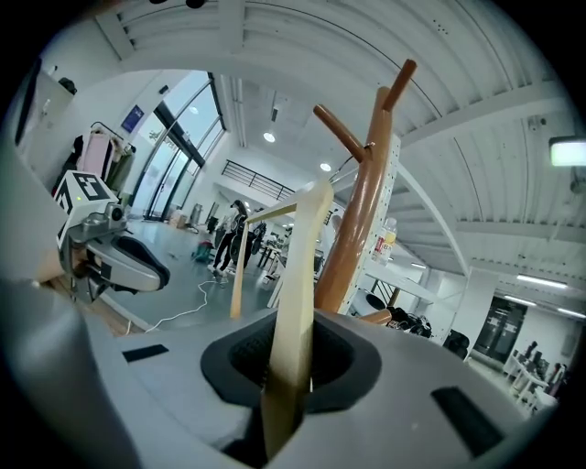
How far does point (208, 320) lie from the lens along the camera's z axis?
51.95 inches

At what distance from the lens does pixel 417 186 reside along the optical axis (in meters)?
0.48

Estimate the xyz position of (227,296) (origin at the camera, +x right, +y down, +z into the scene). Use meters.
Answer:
(-1.032, 0.938, 2.003)

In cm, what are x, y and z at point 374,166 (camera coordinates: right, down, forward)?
(9.7, -8.4, 14.0)

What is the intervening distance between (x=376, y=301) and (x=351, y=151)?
3.869 ft

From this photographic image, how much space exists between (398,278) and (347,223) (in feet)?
1.72

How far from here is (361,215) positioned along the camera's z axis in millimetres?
137

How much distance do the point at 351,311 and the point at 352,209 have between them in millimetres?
1098

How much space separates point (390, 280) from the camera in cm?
45.5

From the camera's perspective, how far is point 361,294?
1025 millimetres

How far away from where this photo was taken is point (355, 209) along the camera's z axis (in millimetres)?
140

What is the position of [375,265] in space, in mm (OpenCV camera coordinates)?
(287, 95, 430)

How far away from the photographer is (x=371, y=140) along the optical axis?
0.484ft

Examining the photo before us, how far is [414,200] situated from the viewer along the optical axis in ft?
1.79

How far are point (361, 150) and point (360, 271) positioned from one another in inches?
14.57

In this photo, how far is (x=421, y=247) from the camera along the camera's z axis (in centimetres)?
107.2

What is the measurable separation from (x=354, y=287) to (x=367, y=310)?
684 millimetres
